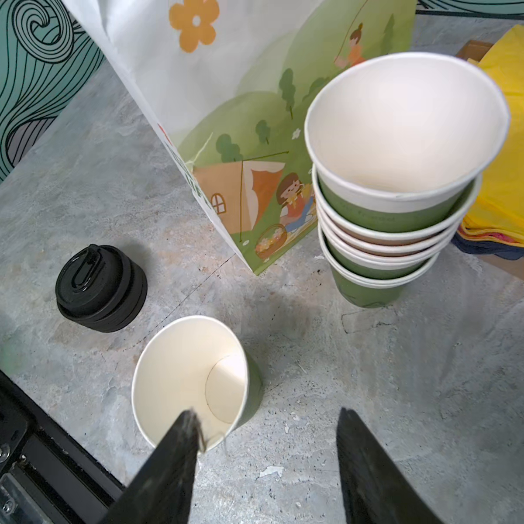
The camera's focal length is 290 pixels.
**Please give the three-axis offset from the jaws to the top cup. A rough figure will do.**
8 cm to the right, 8 cm up, 12 cm forward.

